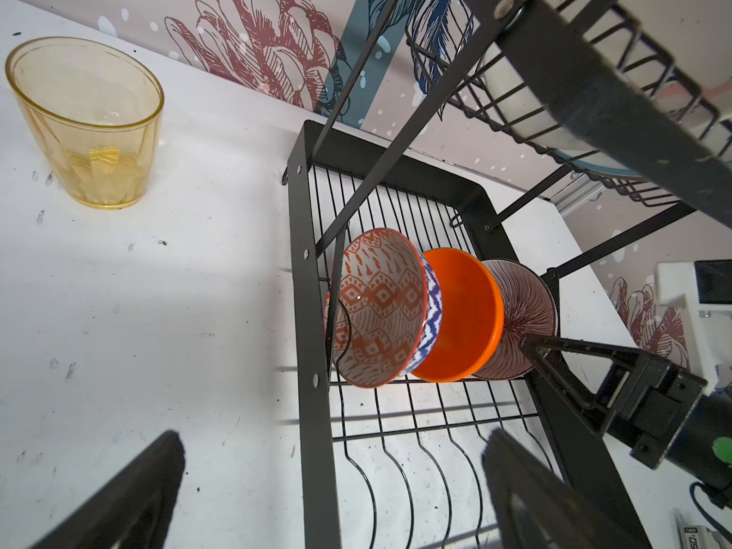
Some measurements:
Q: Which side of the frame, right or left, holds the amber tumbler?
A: Left.
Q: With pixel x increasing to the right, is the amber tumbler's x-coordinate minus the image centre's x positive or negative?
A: Negative.
